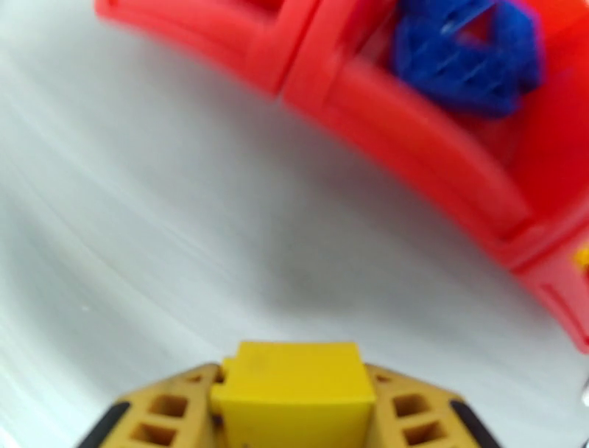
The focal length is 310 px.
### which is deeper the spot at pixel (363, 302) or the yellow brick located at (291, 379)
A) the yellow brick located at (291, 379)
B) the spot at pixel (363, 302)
B

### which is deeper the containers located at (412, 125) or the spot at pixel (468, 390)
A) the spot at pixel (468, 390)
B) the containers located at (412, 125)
A

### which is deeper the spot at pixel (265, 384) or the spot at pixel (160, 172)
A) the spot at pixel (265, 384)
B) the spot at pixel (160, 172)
B

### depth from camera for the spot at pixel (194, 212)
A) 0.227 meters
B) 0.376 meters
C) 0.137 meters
C

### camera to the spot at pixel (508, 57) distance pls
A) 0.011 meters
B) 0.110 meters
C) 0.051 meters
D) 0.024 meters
B

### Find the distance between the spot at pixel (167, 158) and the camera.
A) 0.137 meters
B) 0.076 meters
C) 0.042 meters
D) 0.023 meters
A

